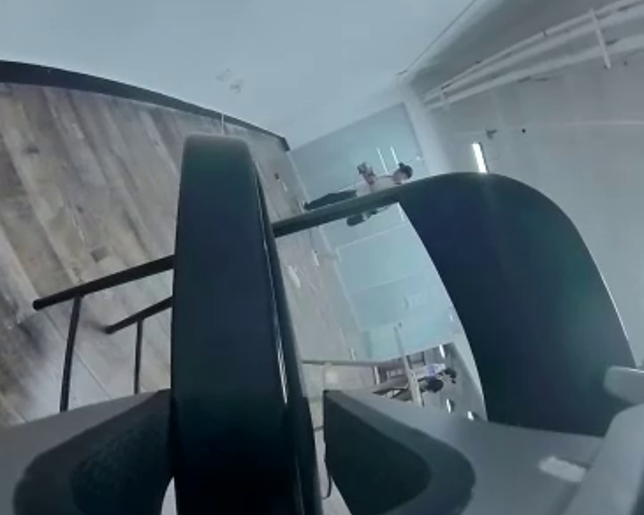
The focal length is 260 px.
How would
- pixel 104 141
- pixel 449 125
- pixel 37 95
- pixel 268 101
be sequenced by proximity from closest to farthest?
pixel 37 95 → pixel 104 141 → pixel 268 101 → pixel 449 125

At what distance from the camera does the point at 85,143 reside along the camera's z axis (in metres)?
0.604

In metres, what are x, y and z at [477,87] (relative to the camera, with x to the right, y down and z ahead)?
(1.901, -1.945, 2.745)

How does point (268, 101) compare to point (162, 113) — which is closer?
point (162, 113)

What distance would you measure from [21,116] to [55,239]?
386 millimetres

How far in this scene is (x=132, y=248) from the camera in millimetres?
717

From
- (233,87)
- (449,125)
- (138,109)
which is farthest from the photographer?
(449,125)

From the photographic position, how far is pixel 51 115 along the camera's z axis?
48.3cm

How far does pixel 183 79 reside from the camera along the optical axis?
1.022 m

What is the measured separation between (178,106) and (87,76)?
2.349 ft

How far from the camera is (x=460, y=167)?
4.609m

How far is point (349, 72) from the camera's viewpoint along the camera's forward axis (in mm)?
2268

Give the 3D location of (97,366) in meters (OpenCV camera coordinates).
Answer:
(-0.546, 0.281, 0.484)

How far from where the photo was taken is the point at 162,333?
0.743m

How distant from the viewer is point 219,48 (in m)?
0.926

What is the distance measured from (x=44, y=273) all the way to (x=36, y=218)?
145 mm

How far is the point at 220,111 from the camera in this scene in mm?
1712

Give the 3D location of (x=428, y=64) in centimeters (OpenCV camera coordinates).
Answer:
(153.2, -253.5, 314.7)

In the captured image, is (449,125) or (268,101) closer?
(268,101)

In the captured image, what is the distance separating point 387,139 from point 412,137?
0.432 meters

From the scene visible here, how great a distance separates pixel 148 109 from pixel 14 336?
3.773 ft

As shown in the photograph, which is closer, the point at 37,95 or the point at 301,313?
the point at 37,95

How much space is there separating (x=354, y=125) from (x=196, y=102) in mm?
3654
